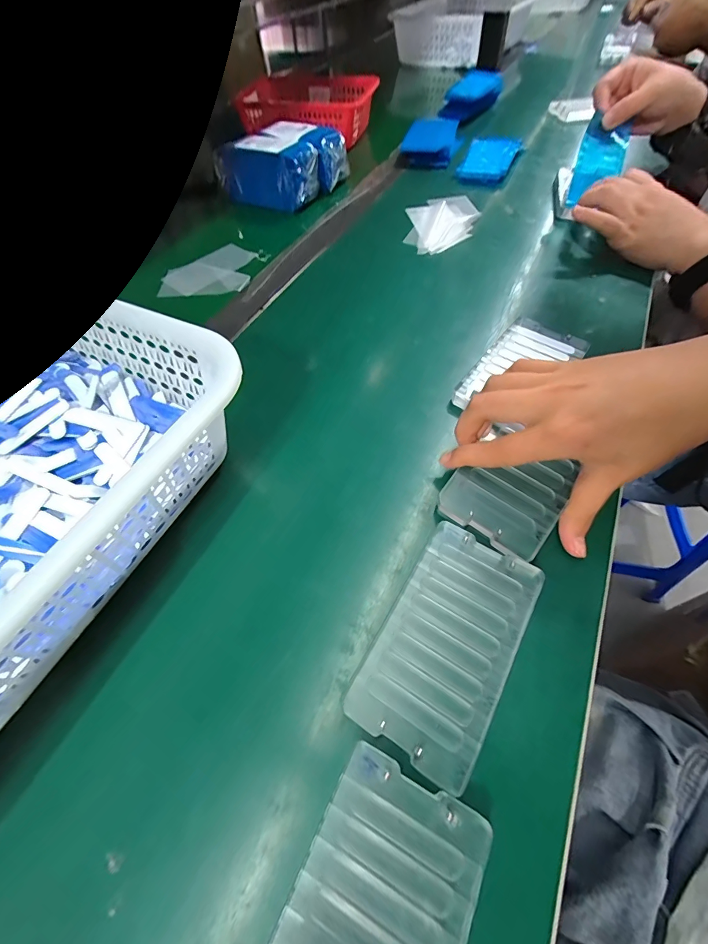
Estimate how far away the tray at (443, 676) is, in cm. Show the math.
Endpoints: (521, 560), (415, 770)
Physical size ≈ 13.1 cm
Size in pixels = √((521 − 415)² + (770 − 560)²) = 235 px
Focal length ≈ 390 px
Distance from the camera = focal length × physical size / size in pixels = 390 × 13.1 / 235 = 21.7 cm
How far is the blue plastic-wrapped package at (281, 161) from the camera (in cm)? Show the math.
Endpoints: (214, 166), (349, 167)
Physical size ≈ 18.9 cm
Size in pixels = √((349 − 214)² + (167 − 166)²) = 135 px
Distance from the camera = focal length × physical size / size in pixels = 390 × 18.9 / 135 = 54.6 cm
